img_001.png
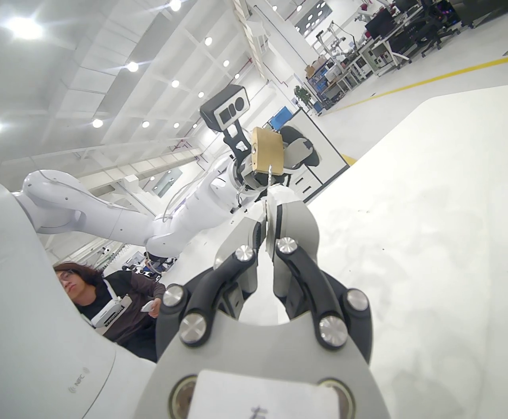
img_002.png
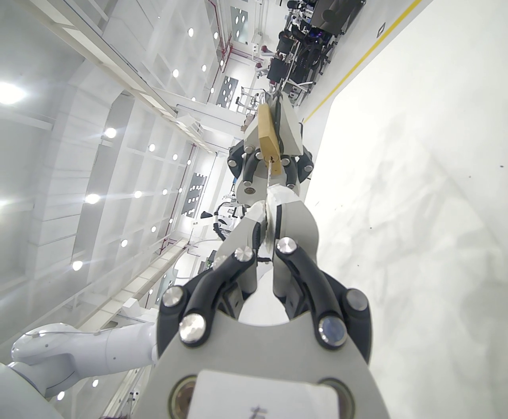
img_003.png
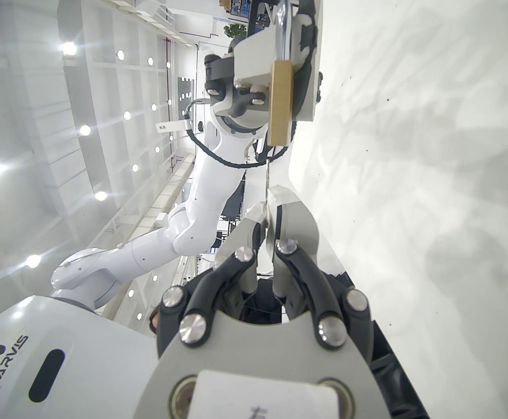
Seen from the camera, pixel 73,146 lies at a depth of 10 feet.
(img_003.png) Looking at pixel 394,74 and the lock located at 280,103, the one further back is pixel 394,74.
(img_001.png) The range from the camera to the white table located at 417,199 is 1 foot.
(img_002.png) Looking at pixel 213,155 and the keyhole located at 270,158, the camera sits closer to the keyhole located at 270,158.
